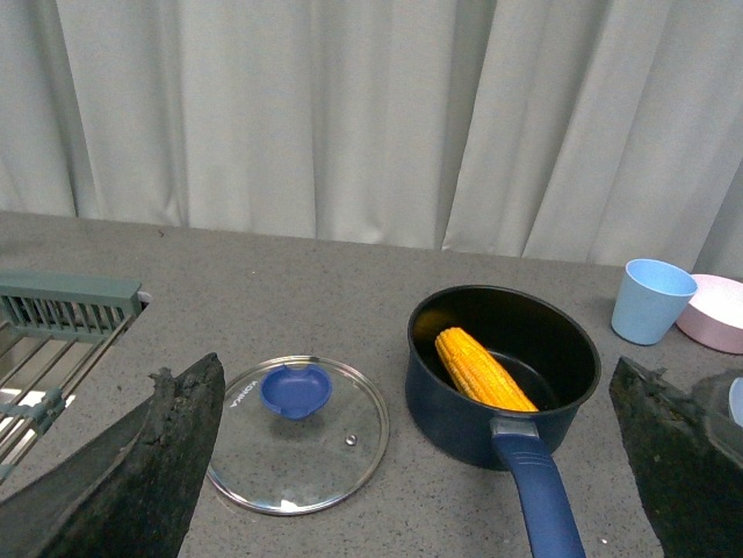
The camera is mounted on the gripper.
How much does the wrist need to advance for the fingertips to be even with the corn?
23.8 centimetres

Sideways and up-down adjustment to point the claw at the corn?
right: 8.6 centimetres and down: 20.7 centimetres

